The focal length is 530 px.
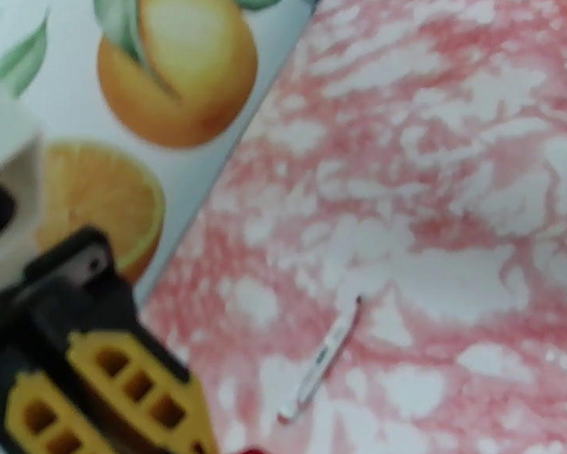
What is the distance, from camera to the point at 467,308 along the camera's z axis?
0.39 metres

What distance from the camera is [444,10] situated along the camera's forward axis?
0.58 metres

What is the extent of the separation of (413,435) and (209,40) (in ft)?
2.14

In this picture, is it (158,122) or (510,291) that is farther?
(158,122)

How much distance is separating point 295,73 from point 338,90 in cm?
11.8

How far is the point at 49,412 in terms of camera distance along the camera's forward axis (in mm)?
137

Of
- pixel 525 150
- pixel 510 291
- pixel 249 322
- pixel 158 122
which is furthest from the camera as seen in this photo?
pixel 158 122

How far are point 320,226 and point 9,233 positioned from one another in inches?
17.61

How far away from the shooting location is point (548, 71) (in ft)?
1.42

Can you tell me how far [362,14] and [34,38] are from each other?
0.46 metres

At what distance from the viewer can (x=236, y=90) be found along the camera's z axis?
83.5 centimetres

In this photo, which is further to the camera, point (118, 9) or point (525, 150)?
point (118, 9)

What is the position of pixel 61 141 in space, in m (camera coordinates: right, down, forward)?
(-0.310, -0.126, 0.692)

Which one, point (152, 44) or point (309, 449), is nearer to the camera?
point (309, 449)

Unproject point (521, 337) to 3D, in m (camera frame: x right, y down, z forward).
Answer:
(0.179, 0.075, 0.347)

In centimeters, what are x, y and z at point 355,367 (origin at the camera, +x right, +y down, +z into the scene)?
(6.5, 11.8, 43.7)

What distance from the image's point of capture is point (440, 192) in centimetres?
46.7

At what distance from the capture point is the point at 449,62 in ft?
1.75

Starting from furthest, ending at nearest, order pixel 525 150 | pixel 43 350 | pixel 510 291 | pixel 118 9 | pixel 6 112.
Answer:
pixel 118 9 → pixel 525 150 → pixel 510 291 → pixel 43 350 → pixel 6 112

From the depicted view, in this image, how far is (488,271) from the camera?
15.50 inches

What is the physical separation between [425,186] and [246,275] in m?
0.23

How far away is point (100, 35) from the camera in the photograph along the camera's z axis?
27.17 inches

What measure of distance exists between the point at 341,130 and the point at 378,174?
10.1 centimetres
